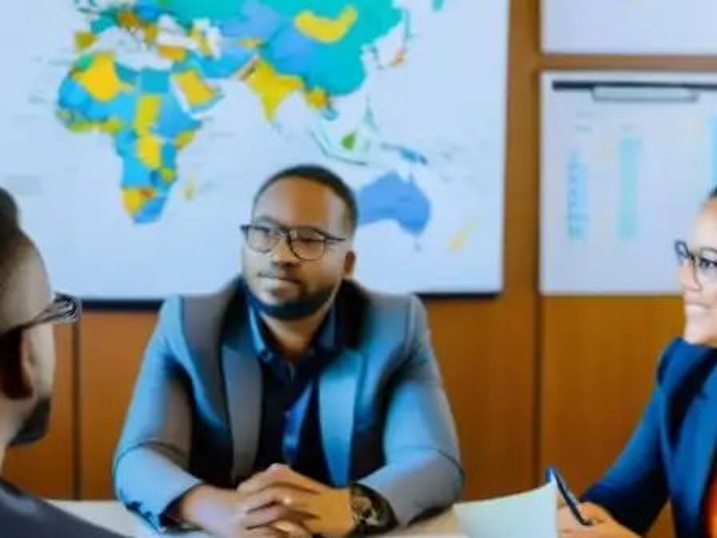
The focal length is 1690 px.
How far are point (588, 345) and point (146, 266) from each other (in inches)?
47.7

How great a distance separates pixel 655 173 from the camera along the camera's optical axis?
4.59 metres

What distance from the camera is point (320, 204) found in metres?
3.22

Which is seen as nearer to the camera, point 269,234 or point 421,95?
point 269,234

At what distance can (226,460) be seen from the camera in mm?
3193

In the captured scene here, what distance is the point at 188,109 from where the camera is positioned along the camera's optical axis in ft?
14.4

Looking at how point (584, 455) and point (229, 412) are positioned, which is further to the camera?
point (584, 455)

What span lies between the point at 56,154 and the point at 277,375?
4.50 ft

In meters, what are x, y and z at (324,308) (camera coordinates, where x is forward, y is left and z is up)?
(3.26, 0.07, -0.08)

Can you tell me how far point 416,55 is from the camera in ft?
14.7

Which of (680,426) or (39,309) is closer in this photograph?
(39,309)

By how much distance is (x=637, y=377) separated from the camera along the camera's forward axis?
183 inches

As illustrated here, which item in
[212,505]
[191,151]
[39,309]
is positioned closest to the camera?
[39,309]

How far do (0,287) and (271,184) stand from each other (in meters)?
1.91

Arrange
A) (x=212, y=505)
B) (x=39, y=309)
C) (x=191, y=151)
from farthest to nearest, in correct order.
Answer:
1. (x=191, y=151)
2. (x=212, y=505)
3. (x=39, y=309)

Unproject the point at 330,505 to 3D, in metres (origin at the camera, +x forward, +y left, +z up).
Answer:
(2.79, 0.05, -0.39)

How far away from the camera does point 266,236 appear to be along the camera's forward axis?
320 centimetres

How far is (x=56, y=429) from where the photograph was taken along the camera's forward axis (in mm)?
4374

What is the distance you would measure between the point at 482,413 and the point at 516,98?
846 mm

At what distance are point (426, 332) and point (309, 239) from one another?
0.32 m

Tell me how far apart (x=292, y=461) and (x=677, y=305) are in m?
1.72

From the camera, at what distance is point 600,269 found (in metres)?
4.60

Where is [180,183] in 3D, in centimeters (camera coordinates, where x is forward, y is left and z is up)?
(439, 46, 22)
